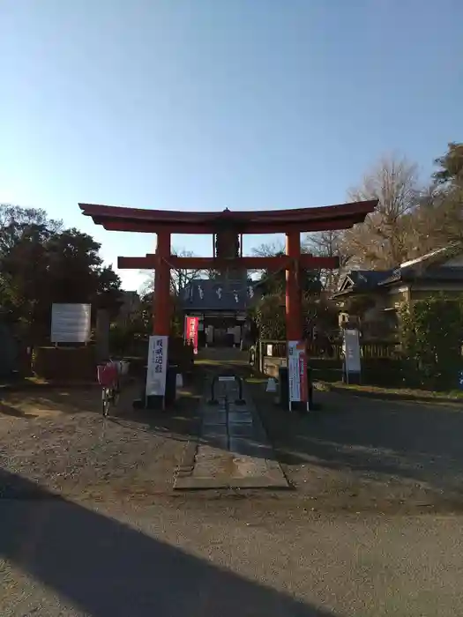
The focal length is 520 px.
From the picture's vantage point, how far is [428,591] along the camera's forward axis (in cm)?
368

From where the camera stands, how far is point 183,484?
651cm

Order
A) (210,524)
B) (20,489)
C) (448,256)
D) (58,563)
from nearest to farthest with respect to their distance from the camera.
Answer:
(58,563) → (210,524) → (20,489) → (448,256)

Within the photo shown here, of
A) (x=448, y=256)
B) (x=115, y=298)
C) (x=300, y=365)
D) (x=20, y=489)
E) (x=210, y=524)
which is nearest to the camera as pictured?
(x=210, y=524)

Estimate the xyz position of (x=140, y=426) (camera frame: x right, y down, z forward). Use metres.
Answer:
(-1.82, 2.36, 10.45)

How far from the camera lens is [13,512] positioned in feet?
18.3

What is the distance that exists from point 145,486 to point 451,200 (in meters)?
15.7

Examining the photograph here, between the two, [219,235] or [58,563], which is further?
[219,235]

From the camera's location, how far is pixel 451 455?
788 centimetres

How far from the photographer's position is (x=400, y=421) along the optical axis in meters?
10.6

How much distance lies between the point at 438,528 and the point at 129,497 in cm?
335

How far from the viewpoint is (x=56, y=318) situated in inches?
735

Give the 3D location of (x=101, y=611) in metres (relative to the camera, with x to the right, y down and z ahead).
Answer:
(-0.85, 2.00, 3.44)

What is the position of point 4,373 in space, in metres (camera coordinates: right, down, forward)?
(-8.50, 2.43, 19.58)

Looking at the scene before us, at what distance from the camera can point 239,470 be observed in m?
7.20

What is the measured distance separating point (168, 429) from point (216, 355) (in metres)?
25.2

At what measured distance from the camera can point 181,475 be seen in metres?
6.91

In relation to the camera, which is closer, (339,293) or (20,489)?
(20,489)

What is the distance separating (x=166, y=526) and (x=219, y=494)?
119cm

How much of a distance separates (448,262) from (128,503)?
62.4 feet

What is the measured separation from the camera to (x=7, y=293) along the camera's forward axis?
69.3 ft

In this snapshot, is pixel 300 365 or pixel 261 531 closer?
pixel 261 531

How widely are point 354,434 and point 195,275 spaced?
22089mm
